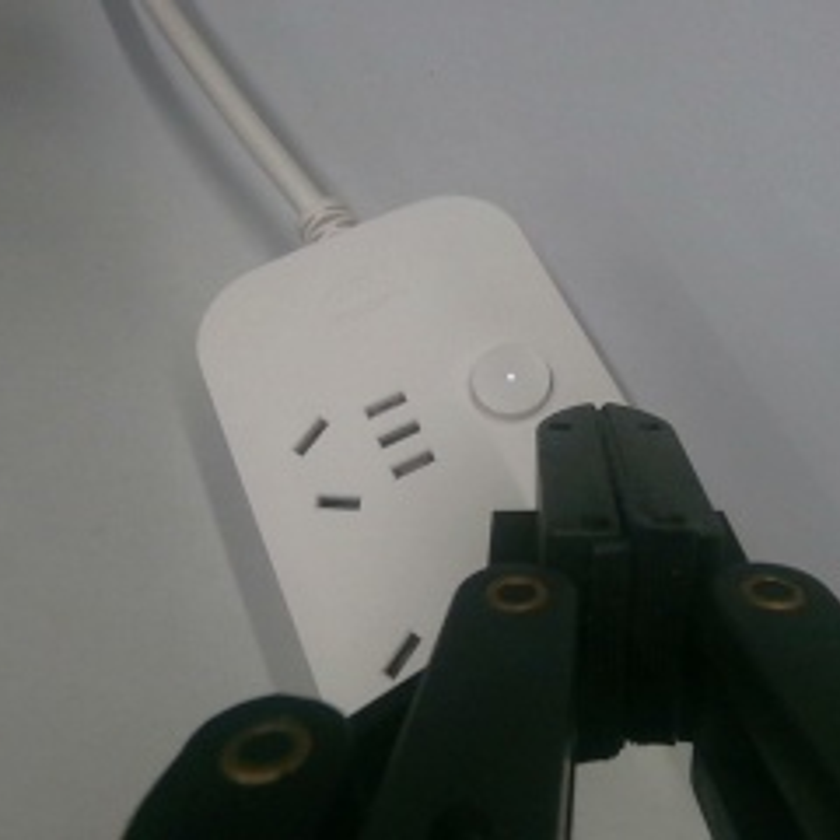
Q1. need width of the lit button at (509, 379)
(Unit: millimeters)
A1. 15 mm

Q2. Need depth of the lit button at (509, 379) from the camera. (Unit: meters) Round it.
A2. 0.14 m

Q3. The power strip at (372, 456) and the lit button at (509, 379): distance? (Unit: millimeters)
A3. 28 mm

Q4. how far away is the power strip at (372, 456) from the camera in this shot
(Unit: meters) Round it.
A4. 0.13 m

